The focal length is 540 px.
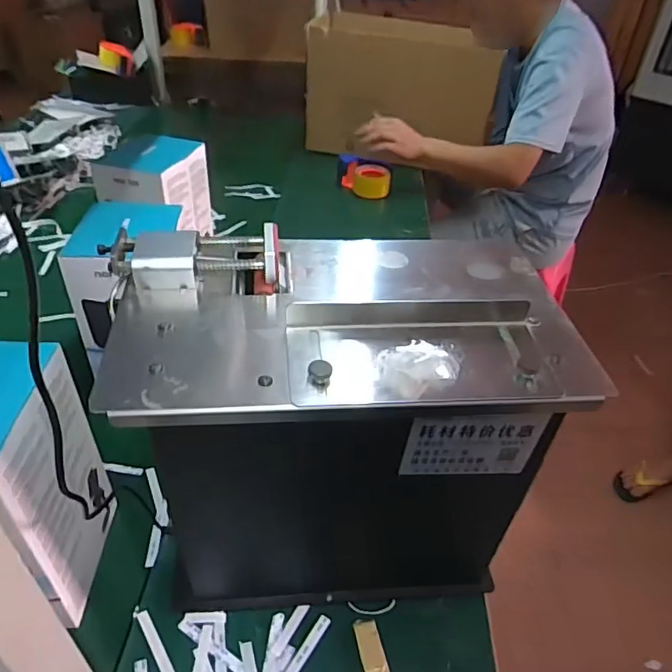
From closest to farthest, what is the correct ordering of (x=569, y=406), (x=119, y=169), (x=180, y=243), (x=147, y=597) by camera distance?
(x=569, y=406) < (x=180, y=243) < (x=147, y=597) < (x=119, y=169)

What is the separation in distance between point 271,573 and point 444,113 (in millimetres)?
1305

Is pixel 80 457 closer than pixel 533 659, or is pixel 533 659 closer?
pixel 80 457

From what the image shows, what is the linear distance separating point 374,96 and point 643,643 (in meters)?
1.537

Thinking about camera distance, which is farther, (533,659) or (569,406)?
(533,659)

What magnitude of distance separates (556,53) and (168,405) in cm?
134.9

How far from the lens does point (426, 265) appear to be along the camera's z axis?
1.566 feet

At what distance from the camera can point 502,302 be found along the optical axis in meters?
0.415

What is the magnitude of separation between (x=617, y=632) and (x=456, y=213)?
48.79 inches

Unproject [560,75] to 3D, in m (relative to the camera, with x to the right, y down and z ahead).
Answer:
(0.501, -0.570, 1.316)

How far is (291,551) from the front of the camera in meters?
0.530

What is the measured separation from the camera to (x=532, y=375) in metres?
0.367

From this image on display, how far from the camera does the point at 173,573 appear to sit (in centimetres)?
52.7

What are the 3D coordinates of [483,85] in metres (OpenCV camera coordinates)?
(0.362, -0.604, 1.445)

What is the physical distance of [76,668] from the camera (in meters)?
0.297

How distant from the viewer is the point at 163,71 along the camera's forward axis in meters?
2.017

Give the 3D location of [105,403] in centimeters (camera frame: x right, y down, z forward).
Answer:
(-14.3, 4.3, 33.2)

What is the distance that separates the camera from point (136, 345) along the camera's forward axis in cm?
37.2

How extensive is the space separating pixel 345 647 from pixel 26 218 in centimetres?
114.2

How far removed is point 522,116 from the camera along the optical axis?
1.348m

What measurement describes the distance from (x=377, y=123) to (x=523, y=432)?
108.2 cm

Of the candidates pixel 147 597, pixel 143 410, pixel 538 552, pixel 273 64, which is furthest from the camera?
pixel 273 64

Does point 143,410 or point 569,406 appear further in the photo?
point 569,406
